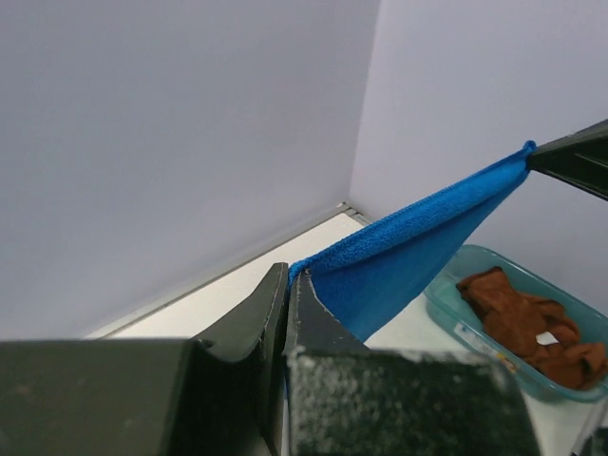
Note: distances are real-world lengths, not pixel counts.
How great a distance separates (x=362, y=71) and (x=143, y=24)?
0.535 metres

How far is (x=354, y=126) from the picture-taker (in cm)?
99.9

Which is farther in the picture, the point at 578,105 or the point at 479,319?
the point at 479,319

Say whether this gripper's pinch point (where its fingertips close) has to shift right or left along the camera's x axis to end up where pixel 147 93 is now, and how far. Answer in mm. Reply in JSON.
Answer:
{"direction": "left", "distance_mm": 236}

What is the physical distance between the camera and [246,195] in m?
0.855

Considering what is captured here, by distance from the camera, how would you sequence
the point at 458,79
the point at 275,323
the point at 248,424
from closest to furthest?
the point at 248,424
the point at 275,323
the point at 458,79

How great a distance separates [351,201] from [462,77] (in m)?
0.493

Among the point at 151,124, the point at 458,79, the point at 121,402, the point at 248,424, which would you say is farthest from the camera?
the point at 458,79

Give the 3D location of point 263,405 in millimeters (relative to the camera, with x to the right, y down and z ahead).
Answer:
(-7, 30, 64)

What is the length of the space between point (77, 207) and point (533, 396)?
87.5cm

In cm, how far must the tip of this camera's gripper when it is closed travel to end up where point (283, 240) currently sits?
87.1

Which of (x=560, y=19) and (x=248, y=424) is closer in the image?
(x=248, y=424)

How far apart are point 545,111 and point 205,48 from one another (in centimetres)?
61.9

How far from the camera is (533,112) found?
700 mm

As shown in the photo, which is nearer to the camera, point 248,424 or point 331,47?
point 248,424

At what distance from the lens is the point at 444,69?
0.789 metres

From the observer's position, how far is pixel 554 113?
0.676m

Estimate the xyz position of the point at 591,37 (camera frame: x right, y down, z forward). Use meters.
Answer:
(0.466, -0.314, 0.596)

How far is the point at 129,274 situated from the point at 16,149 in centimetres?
31.9

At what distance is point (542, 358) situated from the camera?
699mm

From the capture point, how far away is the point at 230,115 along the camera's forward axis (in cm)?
70.5

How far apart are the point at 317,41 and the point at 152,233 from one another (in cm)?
51.0

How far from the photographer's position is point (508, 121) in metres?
0.739

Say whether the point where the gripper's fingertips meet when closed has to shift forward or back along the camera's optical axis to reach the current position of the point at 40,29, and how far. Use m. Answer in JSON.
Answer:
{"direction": "forward", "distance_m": 0.305}

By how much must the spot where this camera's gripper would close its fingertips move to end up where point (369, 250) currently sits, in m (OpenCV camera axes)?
(0.036, -0.009, 0.024)

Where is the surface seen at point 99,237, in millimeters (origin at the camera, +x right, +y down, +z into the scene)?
(-360, 8, 658)

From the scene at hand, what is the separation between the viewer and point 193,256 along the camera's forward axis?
0.847m
